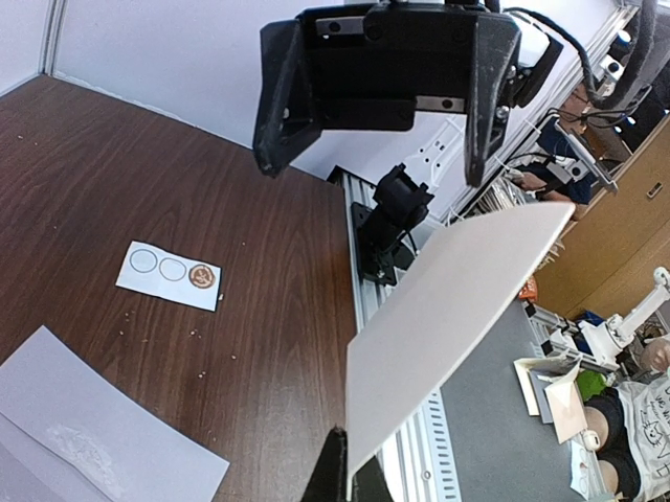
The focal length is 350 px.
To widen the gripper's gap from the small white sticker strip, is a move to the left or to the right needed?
right
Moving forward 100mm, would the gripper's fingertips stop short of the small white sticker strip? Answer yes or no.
yes
